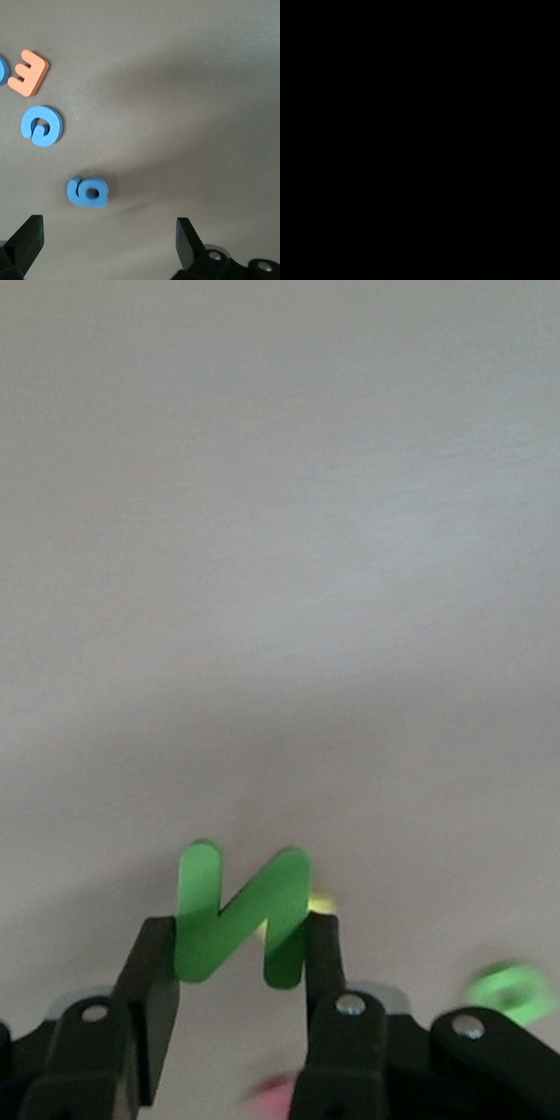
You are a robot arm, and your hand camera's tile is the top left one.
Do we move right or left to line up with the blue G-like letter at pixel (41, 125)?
Left.
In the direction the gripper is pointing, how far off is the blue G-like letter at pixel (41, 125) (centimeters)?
1 centimeter.
